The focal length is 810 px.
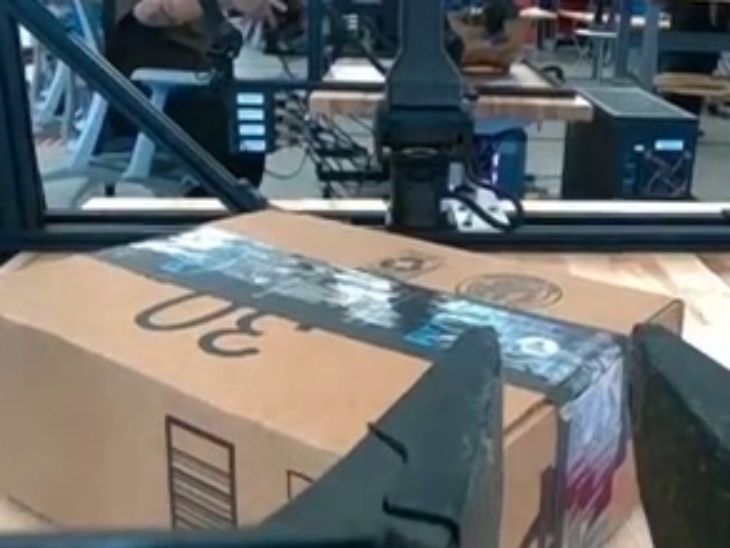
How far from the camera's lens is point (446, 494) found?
68mm

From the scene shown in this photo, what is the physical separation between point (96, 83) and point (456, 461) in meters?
0.721

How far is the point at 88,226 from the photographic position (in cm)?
80.3

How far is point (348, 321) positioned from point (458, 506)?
302mm

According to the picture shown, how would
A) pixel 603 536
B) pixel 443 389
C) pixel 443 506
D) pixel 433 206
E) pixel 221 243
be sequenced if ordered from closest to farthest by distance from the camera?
pixel 443 506 < pixel 443 389 < pixel 603 536 < pixel 221 243 < pixel 433 206

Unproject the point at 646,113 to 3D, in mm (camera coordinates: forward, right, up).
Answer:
(2173, 787, 449)

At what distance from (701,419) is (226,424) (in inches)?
9.66

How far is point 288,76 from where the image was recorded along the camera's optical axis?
2351 mm

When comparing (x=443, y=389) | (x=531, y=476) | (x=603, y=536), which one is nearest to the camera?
(x=443, y=389)

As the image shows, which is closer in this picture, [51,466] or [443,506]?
[443,506]

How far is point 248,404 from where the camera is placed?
0.992 feet

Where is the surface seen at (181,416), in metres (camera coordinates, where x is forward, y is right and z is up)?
(0.319, -0.066, -0.052)

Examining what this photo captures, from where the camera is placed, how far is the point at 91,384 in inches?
13.95

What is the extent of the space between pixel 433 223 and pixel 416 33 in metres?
0.173

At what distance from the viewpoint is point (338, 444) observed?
0.274m

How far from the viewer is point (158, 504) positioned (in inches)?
13.50

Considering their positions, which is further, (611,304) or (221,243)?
(221,243)

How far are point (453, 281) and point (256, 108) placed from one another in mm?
1965

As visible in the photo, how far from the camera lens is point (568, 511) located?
1.056 ft

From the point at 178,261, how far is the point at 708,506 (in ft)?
1.282

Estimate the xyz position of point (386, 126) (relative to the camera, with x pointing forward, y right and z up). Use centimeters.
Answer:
(72.4, 2.1, 13.1)

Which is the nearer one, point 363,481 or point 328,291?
point 363,481

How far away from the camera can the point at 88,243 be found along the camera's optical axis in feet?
2.579
